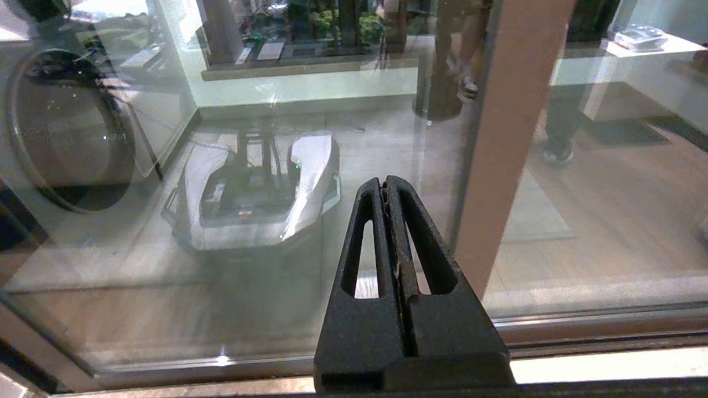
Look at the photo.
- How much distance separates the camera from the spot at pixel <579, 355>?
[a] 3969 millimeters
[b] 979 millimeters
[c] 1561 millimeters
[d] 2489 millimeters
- b
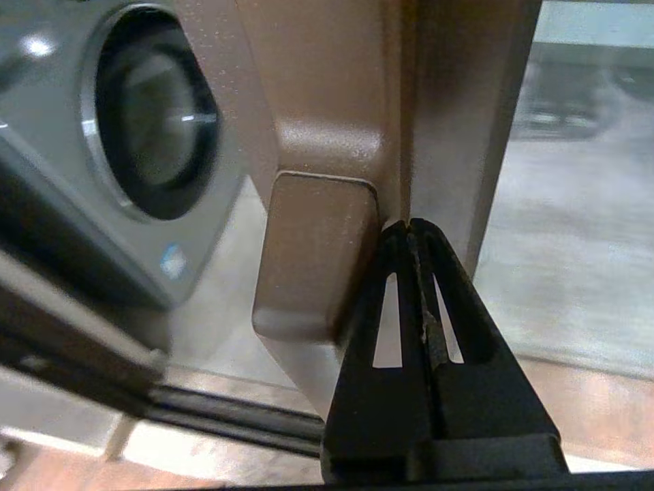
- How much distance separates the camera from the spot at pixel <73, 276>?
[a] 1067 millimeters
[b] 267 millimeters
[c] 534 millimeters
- a
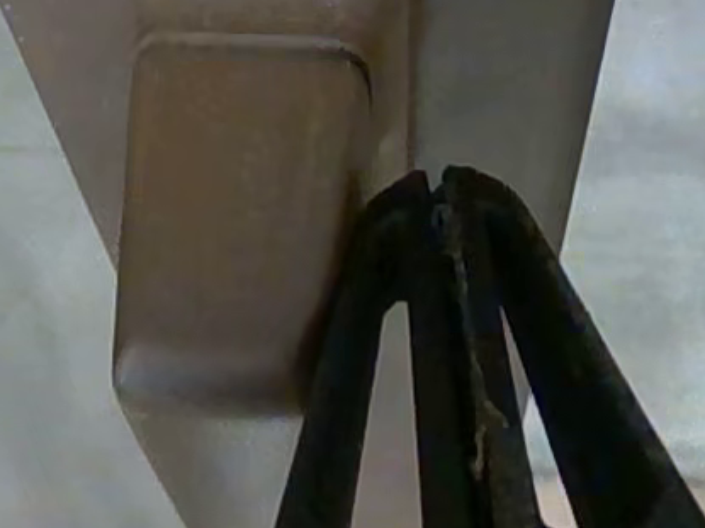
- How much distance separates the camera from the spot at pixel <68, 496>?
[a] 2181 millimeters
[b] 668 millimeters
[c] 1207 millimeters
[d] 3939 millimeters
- c
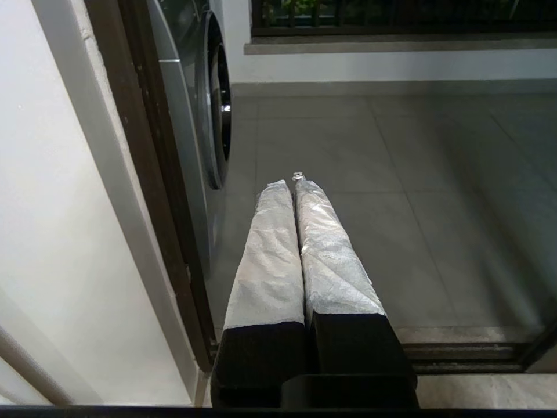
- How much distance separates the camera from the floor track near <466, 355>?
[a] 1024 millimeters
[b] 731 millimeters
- a
